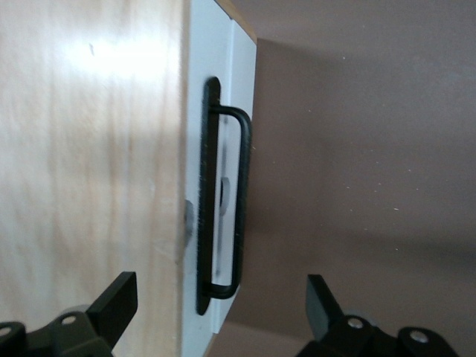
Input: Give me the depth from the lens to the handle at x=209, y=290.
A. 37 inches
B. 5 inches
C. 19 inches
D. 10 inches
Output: D.
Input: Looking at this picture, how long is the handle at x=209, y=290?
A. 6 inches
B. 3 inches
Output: A.
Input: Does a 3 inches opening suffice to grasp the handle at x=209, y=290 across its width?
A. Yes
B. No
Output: A.
